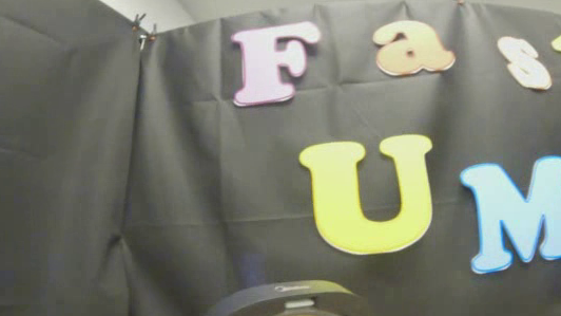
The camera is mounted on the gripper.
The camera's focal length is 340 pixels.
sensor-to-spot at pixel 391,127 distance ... 91.4 cm.
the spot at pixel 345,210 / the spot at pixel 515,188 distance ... 49.4 cm.
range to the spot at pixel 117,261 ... 84.6 cm.
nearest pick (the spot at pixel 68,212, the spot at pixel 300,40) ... The spot at pixel 68,212.
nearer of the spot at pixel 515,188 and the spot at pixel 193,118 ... The spot at pixel 515,188.
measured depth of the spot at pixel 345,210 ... 84.7 cm.
